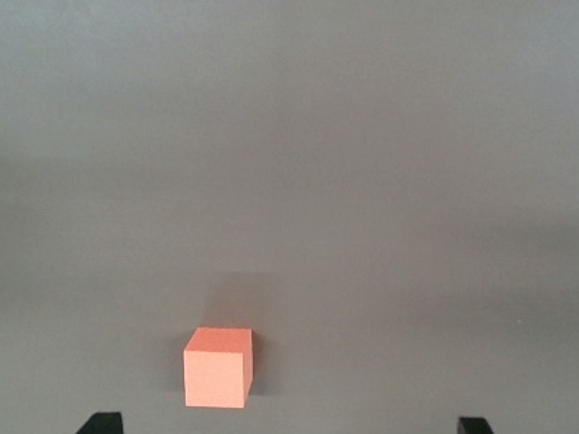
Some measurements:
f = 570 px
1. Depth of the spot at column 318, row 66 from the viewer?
55.6cm
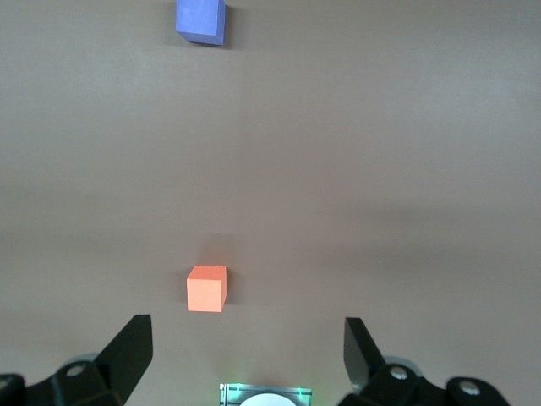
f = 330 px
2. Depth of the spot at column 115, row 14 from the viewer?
52.2cm
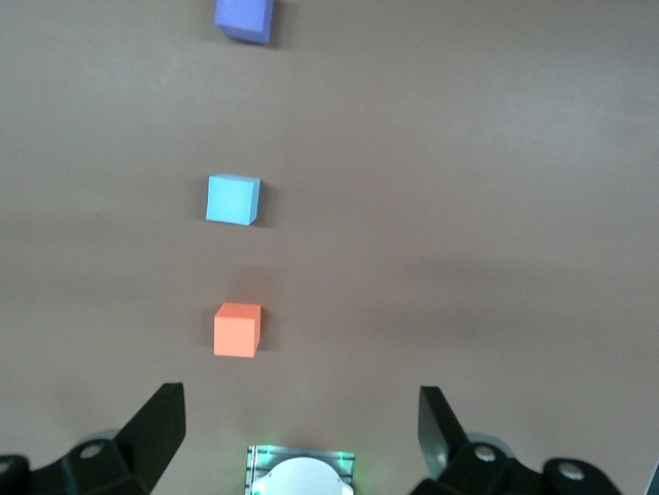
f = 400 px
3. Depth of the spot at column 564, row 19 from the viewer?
55.7cm
